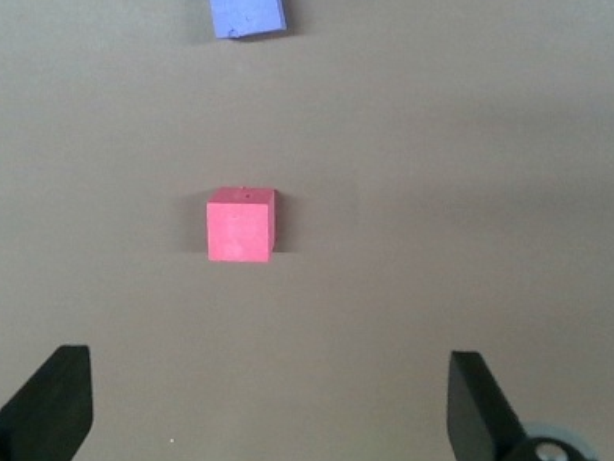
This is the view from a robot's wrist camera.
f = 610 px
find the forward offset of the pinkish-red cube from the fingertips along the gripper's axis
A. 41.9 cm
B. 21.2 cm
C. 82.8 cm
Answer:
A.
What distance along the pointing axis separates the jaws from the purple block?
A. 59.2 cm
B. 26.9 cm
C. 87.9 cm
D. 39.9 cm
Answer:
D.
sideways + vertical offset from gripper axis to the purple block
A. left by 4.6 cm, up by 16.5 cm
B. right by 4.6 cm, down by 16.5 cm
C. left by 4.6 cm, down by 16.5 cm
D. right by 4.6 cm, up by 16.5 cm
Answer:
A.
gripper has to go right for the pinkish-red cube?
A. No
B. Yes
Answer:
A.
